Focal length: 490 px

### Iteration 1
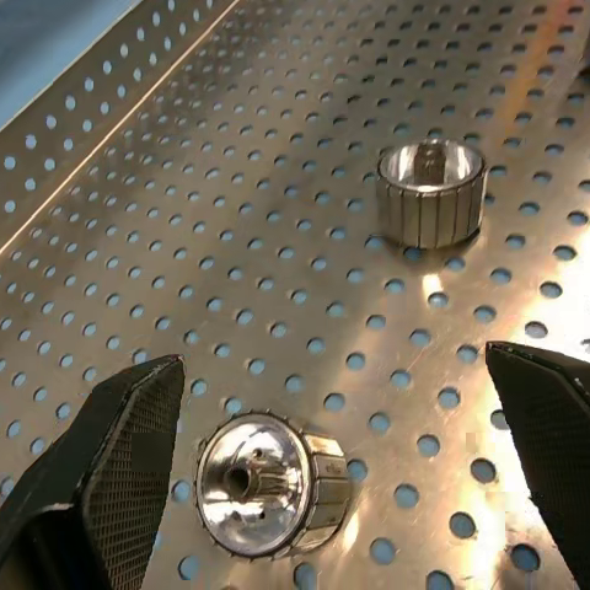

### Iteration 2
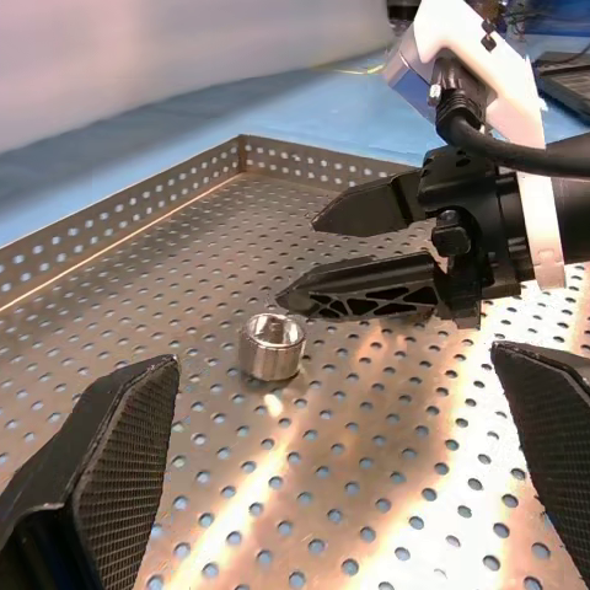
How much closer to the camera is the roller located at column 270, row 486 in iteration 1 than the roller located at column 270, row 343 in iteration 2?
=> 5.3 inches
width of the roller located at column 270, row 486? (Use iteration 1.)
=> about 1.8 inches
